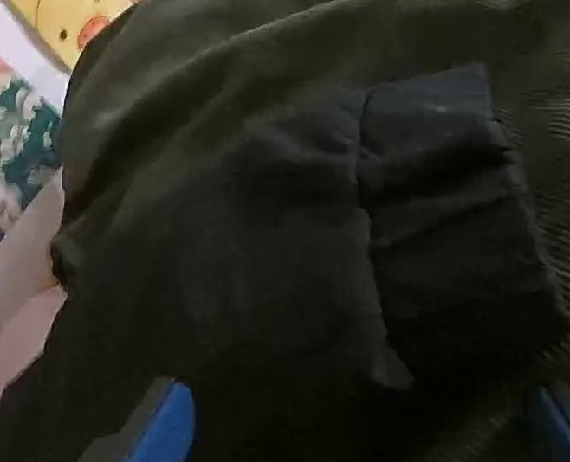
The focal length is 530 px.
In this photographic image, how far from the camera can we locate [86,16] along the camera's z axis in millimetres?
565

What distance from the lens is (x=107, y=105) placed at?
346mm

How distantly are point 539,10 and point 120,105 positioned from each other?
10.16 inches

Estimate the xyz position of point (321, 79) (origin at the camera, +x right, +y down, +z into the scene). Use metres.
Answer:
(0.015, -0.066, 0.225)

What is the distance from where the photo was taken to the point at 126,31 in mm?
384

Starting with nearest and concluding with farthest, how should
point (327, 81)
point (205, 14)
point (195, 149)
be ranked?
point (327, 81), point (195, 149), point (205, 14)

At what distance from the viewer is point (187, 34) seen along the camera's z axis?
1.104ft

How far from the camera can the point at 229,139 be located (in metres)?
0.25

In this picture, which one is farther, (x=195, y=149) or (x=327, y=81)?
(x=195, y=149)

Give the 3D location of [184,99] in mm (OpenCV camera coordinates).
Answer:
(-58, -74, 290)

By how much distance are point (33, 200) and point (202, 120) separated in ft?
1.43

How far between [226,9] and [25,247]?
44.0 cm

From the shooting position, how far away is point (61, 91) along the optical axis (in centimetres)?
58.4

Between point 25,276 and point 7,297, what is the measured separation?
0.04m

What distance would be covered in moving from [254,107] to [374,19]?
6.9 cm

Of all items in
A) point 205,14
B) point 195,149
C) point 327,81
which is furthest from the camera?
point 205,14

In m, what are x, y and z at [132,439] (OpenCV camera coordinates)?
(-0.029, 0.038, 0.091)

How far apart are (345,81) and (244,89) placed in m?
0.06

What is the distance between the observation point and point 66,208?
348mm

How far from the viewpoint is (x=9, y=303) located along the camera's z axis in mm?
634

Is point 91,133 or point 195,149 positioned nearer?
point 195,149

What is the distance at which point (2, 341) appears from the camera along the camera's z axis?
1.789 ft
